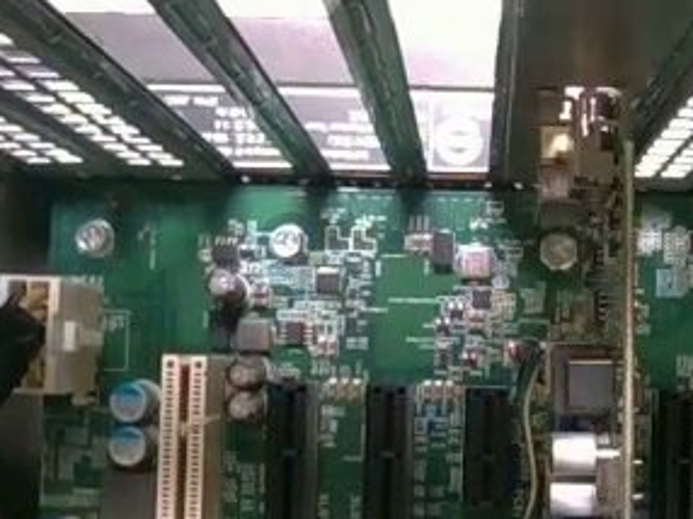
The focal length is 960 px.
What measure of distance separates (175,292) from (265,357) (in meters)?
0.02

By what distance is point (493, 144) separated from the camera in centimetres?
17.6

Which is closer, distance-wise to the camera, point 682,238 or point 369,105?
point 369,105

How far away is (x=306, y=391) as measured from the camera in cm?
20.3

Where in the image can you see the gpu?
(582, 449)

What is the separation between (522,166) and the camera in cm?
18.7

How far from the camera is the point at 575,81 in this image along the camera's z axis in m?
0.14

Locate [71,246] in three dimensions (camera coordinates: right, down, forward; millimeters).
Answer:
(-58, -2, 217)

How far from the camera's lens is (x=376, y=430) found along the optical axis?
0.20 meters

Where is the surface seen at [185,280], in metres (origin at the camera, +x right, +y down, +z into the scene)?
(-0.034, 0.005, 0.212)

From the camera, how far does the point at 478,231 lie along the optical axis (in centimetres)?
20.6

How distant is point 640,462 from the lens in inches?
7.56

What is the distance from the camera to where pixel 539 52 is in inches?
4.86

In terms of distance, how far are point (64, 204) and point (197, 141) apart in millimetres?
46

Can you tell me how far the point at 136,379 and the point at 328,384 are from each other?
41 millimetres

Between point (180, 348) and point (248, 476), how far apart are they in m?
0.03
